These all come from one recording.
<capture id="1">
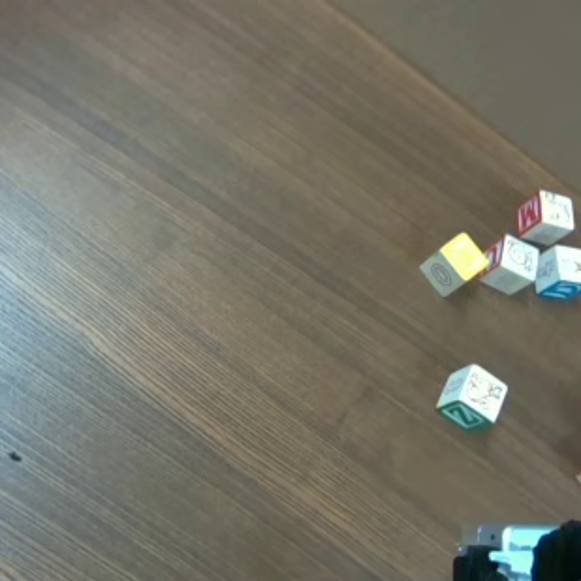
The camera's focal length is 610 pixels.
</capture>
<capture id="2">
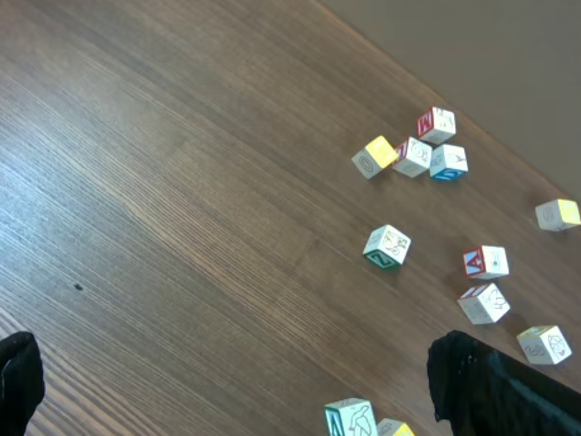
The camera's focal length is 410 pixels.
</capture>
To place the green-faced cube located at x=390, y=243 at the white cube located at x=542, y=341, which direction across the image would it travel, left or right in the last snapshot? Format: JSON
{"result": "right"}
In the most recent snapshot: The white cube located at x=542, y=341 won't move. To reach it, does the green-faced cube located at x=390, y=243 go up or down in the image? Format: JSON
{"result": "down"}
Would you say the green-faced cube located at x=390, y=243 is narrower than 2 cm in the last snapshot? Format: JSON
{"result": false}
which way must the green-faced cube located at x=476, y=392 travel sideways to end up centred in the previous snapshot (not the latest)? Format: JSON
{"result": "left"}
